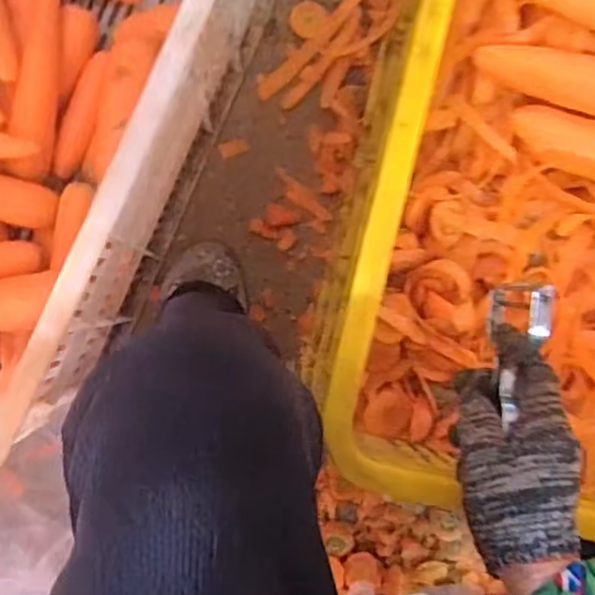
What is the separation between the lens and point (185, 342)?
267mm

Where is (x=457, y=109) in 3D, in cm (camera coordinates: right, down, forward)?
(12.1, -14.1, 49.5)

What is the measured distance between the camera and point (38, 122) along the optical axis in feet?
2.061

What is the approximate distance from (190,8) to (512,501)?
0.344 metres

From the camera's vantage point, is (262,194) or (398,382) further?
(262,194)

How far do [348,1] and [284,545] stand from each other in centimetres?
59.5

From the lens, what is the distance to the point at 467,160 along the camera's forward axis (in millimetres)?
498

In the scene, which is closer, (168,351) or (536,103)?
(168,351)

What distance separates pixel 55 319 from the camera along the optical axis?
0.401 metres

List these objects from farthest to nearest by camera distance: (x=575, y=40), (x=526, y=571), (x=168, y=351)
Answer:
(x=575, y=40) → (x=526, y=571) → (x=168, y=351)

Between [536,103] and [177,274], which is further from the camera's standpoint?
[177,274]

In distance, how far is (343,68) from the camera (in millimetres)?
698

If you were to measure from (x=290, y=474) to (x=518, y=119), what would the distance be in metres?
0.351

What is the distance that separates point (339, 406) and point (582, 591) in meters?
0.168

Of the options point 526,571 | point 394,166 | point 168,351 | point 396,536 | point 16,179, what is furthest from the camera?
point 396,536

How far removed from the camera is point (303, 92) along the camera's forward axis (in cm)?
70.0

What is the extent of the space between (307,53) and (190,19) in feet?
1.026

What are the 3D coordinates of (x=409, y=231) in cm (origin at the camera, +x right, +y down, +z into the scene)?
(8.7, -5.0, 50.3)

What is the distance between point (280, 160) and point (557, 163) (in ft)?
0.971

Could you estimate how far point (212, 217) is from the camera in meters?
0.691

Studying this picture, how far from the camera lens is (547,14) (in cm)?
46.8

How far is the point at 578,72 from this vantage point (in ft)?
1.572

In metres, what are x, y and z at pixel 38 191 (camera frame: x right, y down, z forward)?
(-0.247, -0.100, 0.634)
